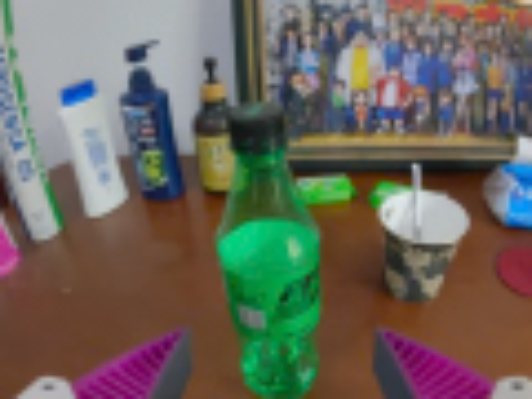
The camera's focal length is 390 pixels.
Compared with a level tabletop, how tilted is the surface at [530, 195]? 70°
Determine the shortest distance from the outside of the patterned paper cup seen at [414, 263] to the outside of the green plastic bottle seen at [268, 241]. 0.12 m
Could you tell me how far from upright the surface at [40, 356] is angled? 90°
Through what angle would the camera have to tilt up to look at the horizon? 32°
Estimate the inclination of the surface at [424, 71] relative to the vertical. 12°
